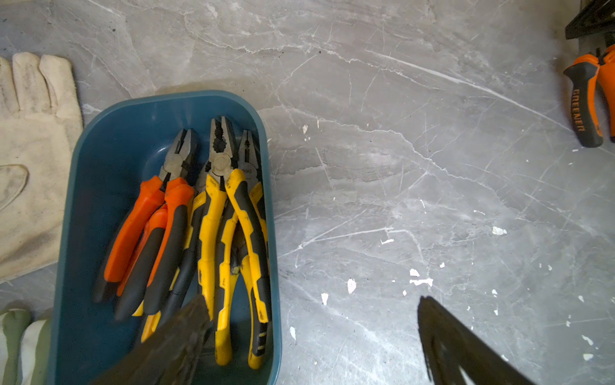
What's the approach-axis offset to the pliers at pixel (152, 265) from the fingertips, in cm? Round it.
7cm
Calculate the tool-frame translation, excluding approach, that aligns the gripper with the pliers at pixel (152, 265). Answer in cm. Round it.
13cm left; 5cm down
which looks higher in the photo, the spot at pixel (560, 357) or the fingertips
The fingertips
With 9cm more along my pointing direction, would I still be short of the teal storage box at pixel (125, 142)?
Yep
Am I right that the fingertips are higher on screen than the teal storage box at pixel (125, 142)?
Nope
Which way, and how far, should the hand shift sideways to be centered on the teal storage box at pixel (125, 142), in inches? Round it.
7in left
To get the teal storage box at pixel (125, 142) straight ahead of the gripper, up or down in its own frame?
Up
